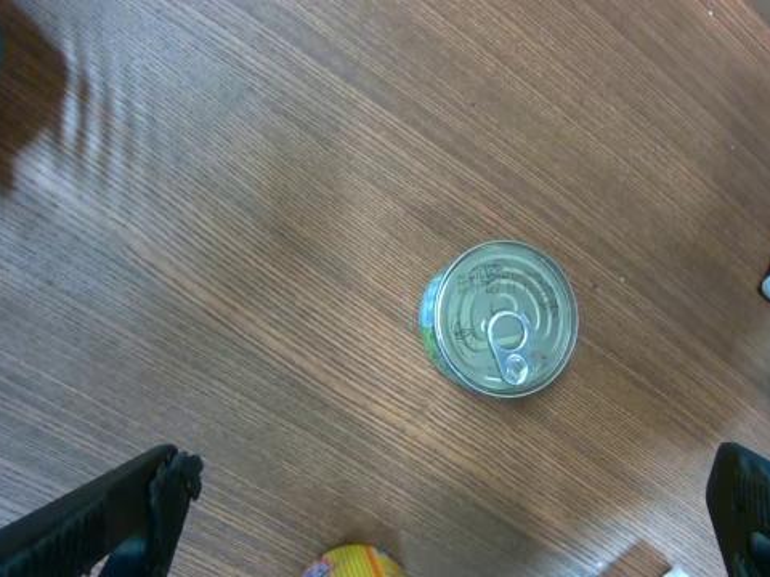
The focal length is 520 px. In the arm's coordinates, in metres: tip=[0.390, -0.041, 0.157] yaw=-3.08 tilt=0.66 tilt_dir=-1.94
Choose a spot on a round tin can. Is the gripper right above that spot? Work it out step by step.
Round tin can: at (498, 319)
Where the gripper would land: (339, 402)
Gap right in the picture ≈ 0.070 m
Gap up in the picture ≈ 0.041 m
Picture right, in the arm's axes = (cos(yaw), sin(yaw)) = (cos(-3.08), sin(-3.08)) = (-0.998, -0.062)
Picture up, in the arm's axes = (-sin(yaw), cos(yaw)) = (0.062, -0.998)
Move = gap right × picture right + gap up × picture up = 0.070 × (-0.998, -0.062) + 0.041 × (0.062, -0.998) = (-0.067, -0.045) m
Goal = tip + move = (0.390, -0.041) + (-0.067, -0.045) = (0.323, -0.086) m
Length of the move = √((-0.067)² + (-0.045)²) = 0.081 m
Lined up (within 0.02 m)? 0.081 ≥ 0.02, so no
